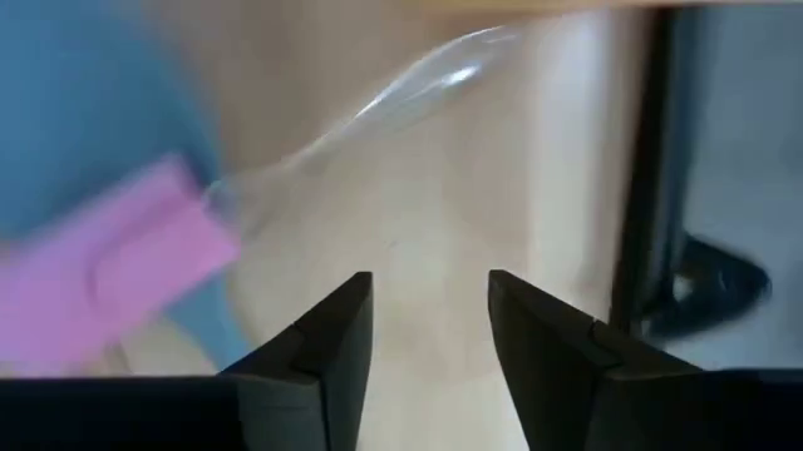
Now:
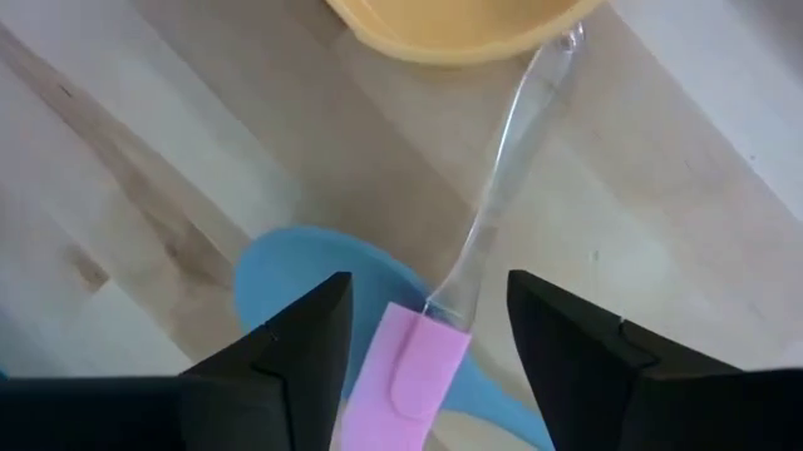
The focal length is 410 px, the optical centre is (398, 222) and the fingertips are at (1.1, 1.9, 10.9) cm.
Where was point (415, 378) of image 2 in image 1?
[144, 259]
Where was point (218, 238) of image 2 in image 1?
out of view
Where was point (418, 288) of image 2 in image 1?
[209, 166]
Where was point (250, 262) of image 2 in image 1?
out of view
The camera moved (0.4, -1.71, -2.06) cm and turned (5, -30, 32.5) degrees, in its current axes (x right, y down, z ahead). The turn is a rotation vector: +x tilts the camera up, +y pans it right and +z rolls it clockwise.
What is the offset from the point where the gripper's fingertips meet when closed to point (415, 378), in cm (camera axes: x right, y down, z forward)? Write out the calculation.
Same point in image 1: (144, 259)
Lens distortion: small
Corrected for the turn = (144, 259) rotated by (-5, 30, -32.5) degrees = (433, 348)
Shift in y = 348 − 378 = -30 px
Pixels from centre = 348 − 222 = 126 px
Depth = (focal length × move down − pixels from centre × move ahead) / shift = (410 × (-1.71) − 126 × (-2.06)) / (-30) = (-701.1 − (-259.56)) / (-30) = -441.54 / (-30) = 14.7 cm
Right of the camera = (x − centre x) × depth / focal length = (415 − 398) × 14.7 / 410 = 0.6 cm
Down from the camera = (y − centre y) × depth / focal length = (378 − 222) × 14.7 / 410 = 5.6 cm
From the fingertips = (right, down, depth) − fingertips = (0.6, 5.6, 14.7) − (1.1, 1.9, 10.9) = (-0.5, 3.7, 3.8) cm
Would the fingertips close on that exact spot? no
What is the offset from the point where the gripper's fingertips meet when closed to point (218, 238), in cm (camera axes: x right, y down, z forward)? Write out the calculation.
Same point in image 1: out of view, so can't triangulate
Depth by eye ≈ 17.0 cm
Right of the camera = (x − centre x) × depth / focal length = (218 − 398) × 17.0 / 410 = -7.5 cm
Down from the camera = (y − centre y) × depth / focal length = (238 − 222) × 17.0 / 410 = 0.7 cm
From the fingertips = (right, down, depth) − fingertips = (-7.5, 0.7, 17.0) − (1.1, 1.9, 10.9) = (-8.6, -1.2, 6.1) cm
Would the fingertips close on that exact spot? no
